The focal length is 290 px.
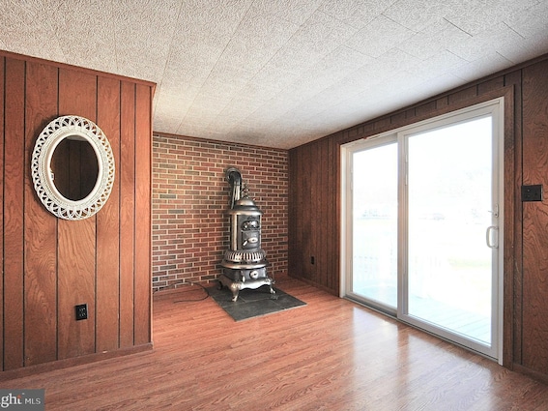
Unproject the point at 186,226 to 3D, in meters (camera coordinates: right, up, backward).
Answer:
(-1.24, -0.30, -4.15)

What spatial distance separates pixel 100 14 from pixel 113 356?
2330 mm

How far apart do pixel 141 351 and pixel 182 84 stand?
2211mm

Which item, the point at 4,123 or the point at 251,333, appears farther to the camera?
the point at 251,333

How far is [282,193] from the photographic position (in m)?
4.87

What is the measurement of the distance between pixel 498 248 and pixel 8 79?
3.71 meters

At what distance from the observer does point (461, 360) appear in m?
2.16

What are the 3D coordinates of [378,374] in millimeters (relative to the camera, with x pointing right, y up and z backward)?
(739, -1193, -1995)

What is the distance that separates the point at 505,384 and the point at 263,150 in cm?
392

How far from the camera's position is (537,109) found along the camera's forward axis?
190cm

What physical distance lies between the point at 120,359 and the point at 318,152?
3311 millimetres

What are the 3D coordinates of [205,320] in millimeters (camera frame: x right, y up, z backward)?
(-706, -1194, -3019)

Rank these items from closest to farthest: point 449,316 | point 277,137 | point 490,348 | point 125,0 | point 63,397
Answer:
point 125,0 < point 63,397 < point 490,348 < point 449,316 < point 277,137

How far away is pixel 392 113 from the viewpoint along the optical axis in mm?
2987

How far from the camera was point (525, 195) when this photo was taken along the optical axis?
195 centimetres

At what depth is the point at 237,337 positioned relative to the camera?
2636 millimetres

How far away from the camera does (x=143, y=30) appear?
1.68 meters

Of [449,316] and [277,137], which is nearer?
[449,316]

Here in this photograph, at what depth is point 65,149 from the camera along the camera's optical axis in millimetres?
2218

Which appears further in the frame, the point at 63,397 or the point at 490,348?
the point at 490,348

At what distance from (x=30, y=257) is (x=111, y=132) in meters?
1.05

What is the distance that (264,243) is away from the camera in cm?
468

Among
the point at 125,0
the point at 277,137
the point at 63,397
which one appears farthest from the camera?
the point at 277,137
